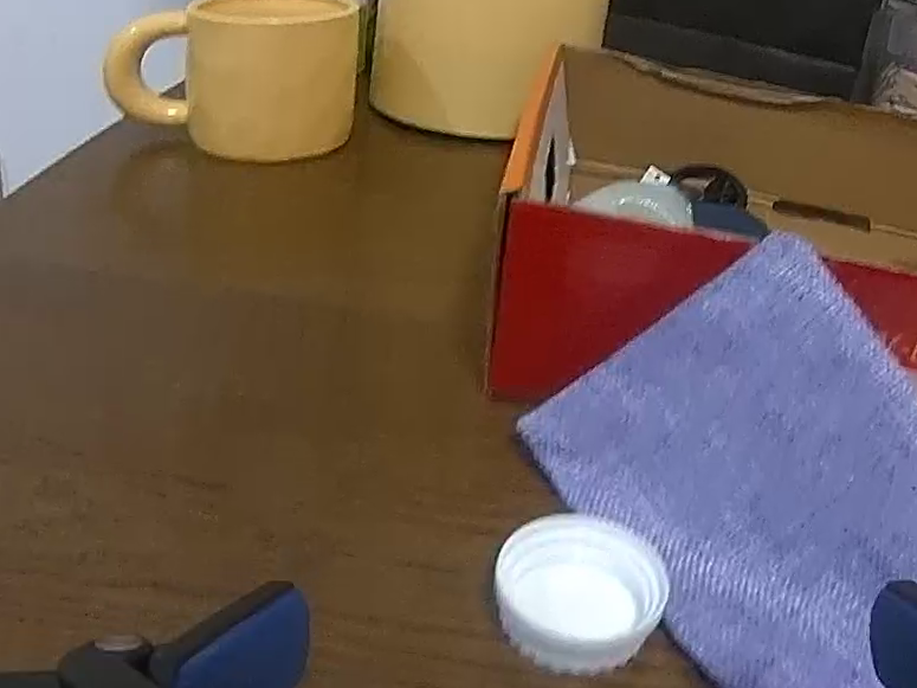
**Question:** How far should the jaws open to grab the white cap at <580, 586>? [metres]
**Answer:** around 0.04 metres

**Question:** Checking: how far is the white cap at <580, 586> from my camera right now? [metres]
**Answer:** around 0.20 metres

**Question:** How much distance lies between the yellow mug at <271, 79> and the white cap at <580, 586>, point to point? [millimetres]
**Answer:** around 323 millimetres

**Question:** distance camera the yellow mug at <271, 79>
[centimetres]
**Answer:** around 41 centimetres

